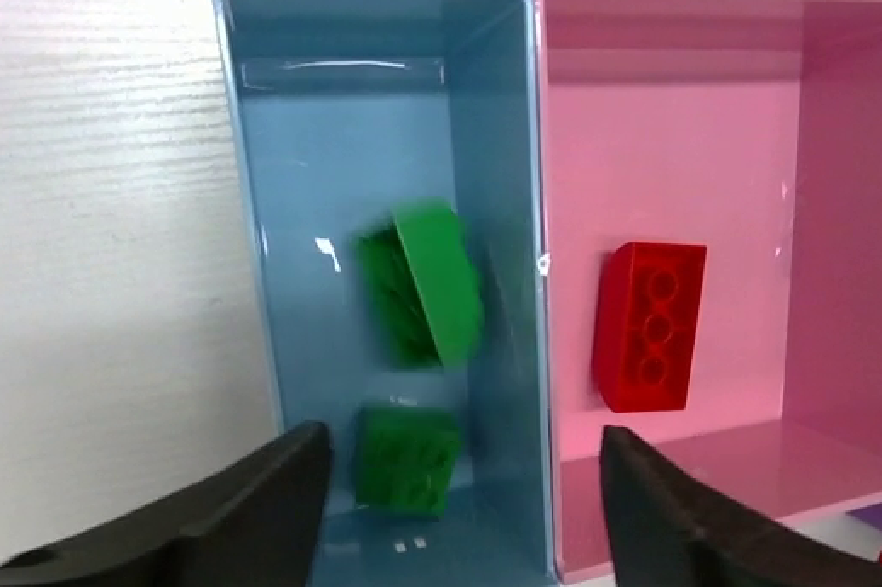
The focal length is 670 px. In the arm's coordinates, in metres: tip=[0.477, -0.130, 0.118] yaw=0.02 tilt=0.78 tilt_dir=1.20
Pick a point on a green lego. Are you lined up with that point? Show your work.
Green lego: at (409, 444)
Where the gripper would land if lowered vertically: (377, 365)
Offset right in the image: about 0.007 m
Offset up in the image: about -0.023 m
Image right, in the arm's axes = (cos(yaw), sin(yaw)) = (cos(0.02), sin(0.02)) = (1.000, 0.020)
Image up, in the arm's axes = (-sin(yaw), cos(yaw)) = (-0.020, 1.000)
Move = offset right * image right + offset up * image up = 0.007 * (1.000, 0.020) + (-0.023) * (-0.020, 1.000) = (0.007, -0.023) m
New position = tip + move = (0.477, -0.130) + (0.007, -0.023) = (0.484, -0.153) m
Length of the move = sqrt(0.007^2 + (-0.023)^2) = 0.024 m
Lined up (within 0.02 m)? 0.024 >= 0.02, so no
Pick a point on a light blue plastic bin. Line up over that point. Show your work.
Light blue plastic bin: at (380, 99)
Where the gripper would land if lowered vertically: (377, 365)
Offset right in the image: about 0.003 m
Offset up in the image: about 0.091 m
Image right, in the arm's axes = (cos(yaw), sin(yaw)) = (cos(0.02), sin(0.02)) = (1.000, 0.020)
Image up, in the arm's axes = (-sin(yaw), cos(yaw)) = (-0.020, 1.000)
Move = offset right * image right + offset up * image up = 0.003 * (1.000, 0.020) + 0.091 * (-0.020, 1.000) = (0.001, 0.091) m
New position = tip + move = (0.477, -0.130) + (0.001, 0.091) = (0.478, -0.039) m
Length of the move = sqrt(0.001^2 + 0.091^2) = 0.091 m
Lined up to begin with (within 0.02 m)? 0.091 >= 0.02, so no
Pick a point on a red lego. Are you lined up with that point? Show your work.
Red lego: at (652, 281)
Where the gripper would land if lowered vertically: (377, 365)
Offset right in the image: about 0.098 m
Offset up in the image: about 0.030 m
Image right, in the arm's axes = (cos(yaw), sin(yaw)) = (cos(0.02), sin(0.02)) = (1.000, 0.020)
Image up, in the arm's axes = (-sin(yaw), cos(yaw)) = (-0.020, 1.000)
Move = offset right * image right + offset up * image up = 0.098 * (1.000, 0.020) + 0.030 * (-0.020, 1.000) = (0.097, 0.032) m
New position = tip + move = (0.477, -0.130) + (0.097, 0.032) = (0.574, -0.098) m
Length of the move = sqrt(0.097^2 + 0.032^2) = 0.102 m
Lined up (within 0.02 m)? 0.102 >= 0.02, so no
